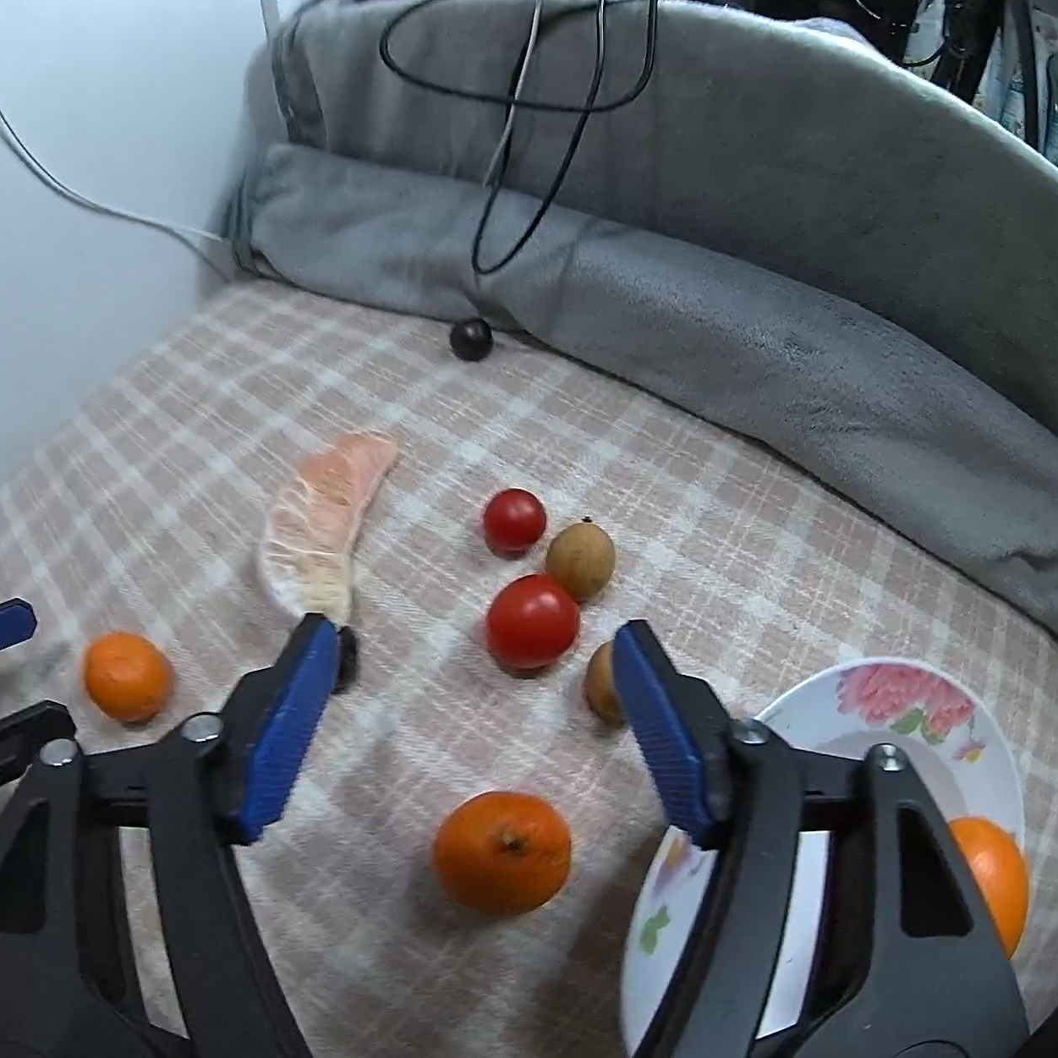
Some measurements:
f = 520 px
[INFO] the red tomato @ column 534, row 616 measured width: 0.032 m
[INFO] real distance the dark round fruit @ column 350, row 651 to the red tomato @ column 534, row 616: 0.067 m
